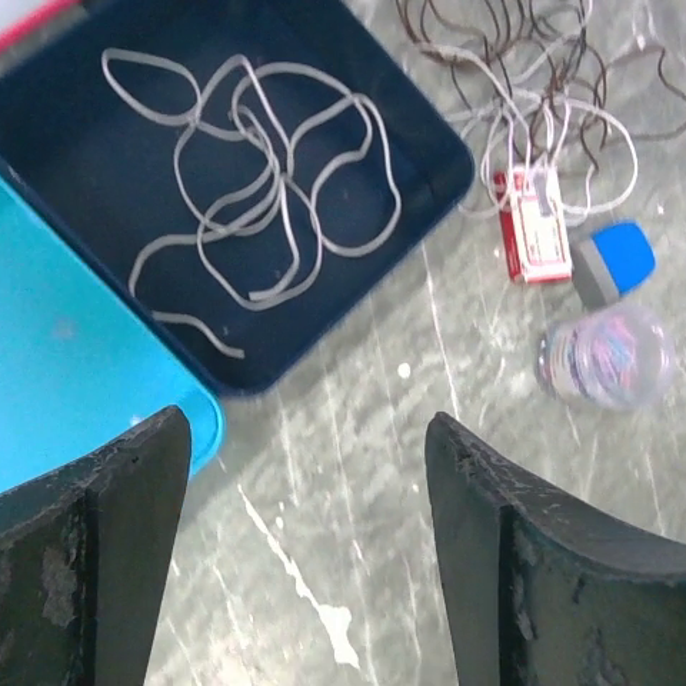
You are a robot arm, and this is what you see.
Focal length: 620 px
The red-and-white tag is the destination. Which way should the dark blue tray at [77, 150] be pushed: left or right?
right

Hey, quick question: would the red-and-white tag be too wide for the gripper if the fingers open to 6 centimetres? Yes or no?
no

